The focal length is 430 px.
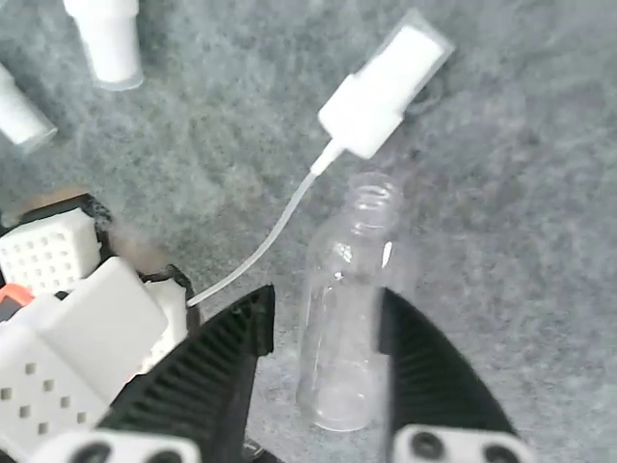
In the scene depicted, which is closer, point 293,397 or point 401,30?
point 401,30

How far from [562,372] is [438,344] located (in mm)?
124

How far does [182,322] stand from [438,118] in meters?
0.161

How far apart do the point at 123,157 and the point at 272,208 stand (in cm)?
7.3

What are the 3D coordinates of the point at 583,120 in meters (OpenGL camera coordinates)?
(0.088, 0.037, -0.145)

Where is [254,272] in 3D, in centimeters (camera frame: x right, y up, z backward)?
(-3.1, -1.9, -21.1)

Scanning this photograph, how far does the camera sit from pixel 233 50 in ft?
0.531

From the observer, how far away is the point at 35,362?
0.158m

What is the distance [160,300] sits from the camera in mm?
220

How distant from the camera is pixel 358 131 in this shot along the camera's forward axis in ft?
0.459

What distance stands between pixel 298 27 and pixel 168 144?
0.251ft

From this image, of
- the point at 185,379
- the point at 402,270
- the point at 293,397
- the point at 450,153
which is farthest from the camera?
the point at 293,397

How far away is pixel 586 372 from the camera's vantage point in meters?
0.192

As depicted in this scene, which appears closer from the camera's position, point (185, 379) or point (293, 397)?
point (185, 379)

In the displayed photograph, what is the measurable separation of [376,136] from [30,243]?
7.35 inches

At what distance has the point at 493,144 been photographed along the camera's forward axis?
154mm

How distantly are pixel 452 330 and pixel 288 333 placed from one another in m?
0.081

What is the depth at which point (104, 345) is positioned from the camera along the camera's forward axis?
7.15 inches

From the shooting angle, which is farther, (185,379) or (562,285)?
(562,285)

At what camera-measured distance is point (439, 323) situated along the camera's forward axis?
19.7 cm

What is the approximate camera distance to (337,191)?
178mm

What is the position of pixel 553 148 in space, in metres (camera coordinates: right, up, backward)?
(0.081, 0.029, -0.150)

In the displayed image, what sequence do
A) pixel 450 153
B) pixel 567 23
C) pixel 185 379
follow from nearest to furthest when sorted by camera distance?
pixel 185 379 < pixel 567 23 < pixel 450 153
